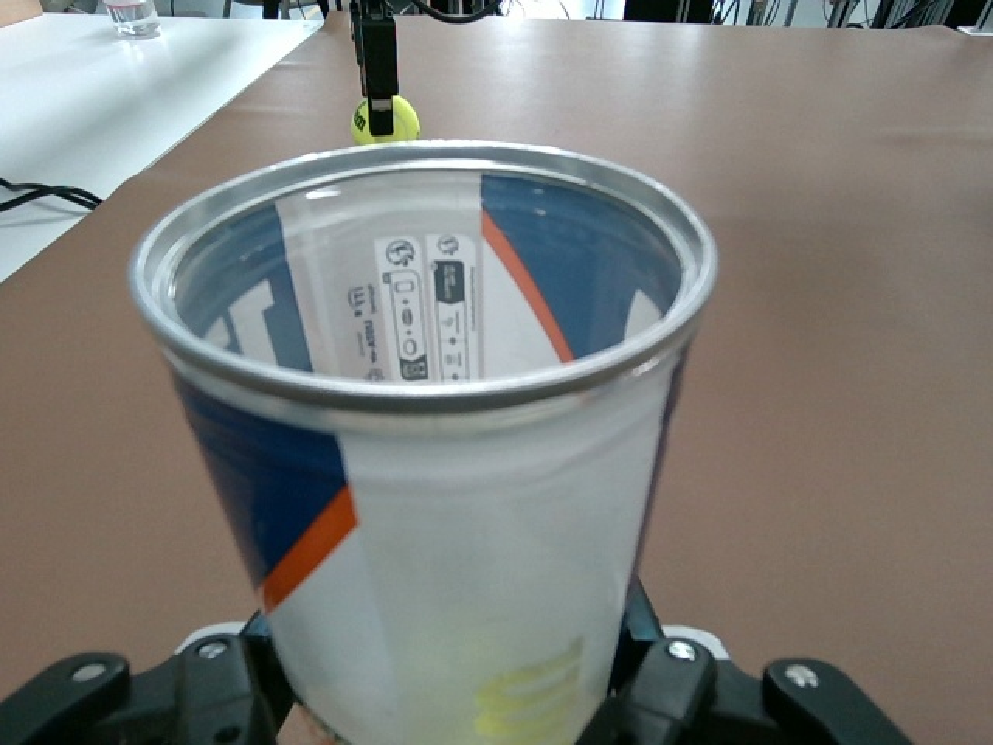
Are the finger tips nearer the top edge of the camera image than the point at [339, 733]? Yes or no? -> yes
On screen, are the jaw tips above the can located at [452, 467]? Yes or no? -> no
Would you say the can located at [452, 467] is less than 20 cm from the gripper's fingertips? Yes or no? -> yes
